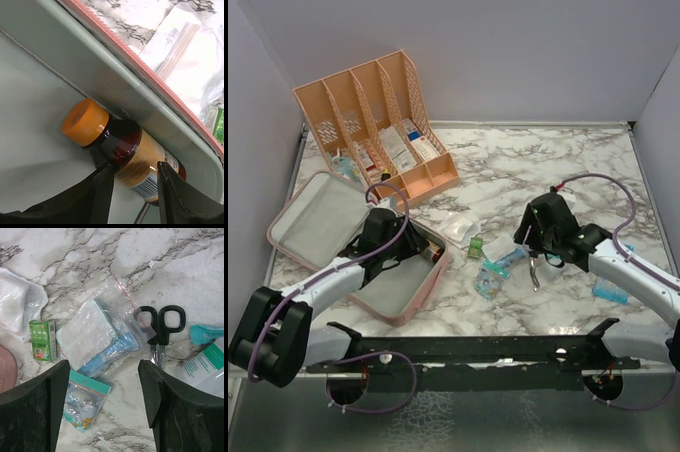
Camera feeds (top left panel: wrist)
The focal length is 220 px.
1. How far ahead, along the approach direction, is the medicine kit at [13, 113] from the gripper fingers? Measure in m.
About 0.026 metres along the axis.
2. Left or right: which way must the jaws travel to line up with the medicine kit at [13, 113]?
Confirmed: left.
